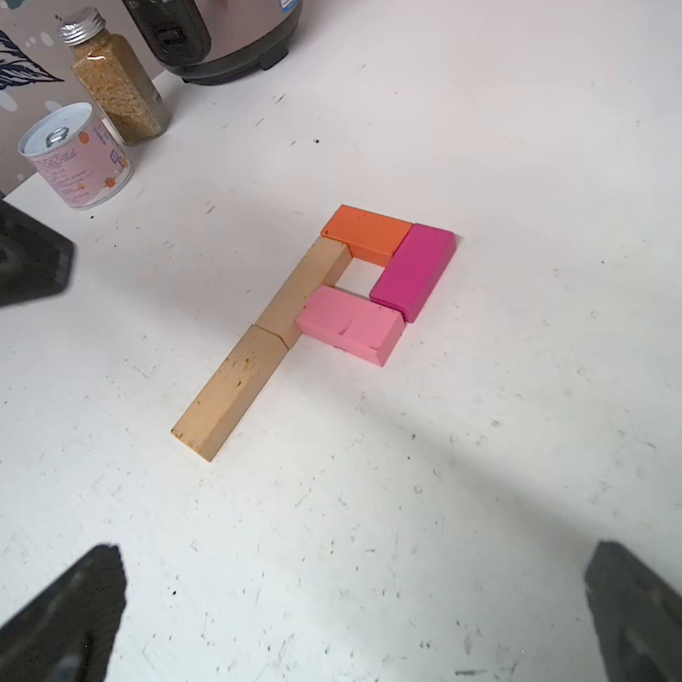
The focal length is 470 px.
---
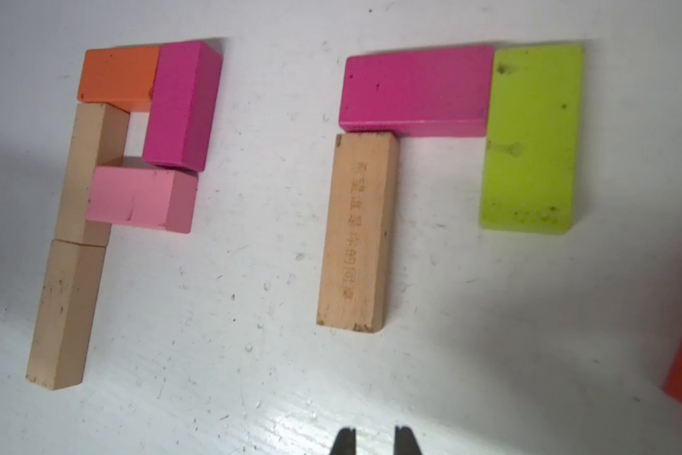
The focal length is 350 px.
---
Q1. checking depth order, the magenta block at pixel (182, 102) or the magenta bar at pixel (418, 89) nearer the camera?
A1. the magenta bar

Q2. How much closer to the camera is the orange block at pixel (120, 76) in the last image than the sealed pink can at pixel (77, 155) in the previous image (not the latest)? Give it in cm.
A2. 23.7 cm

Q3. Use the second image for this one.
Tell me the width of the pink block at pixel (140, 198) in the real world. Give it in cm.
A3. 2.8 cm

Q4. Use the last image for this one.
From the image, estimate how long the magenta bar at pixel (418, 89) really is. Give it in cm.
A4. 5.9 cm

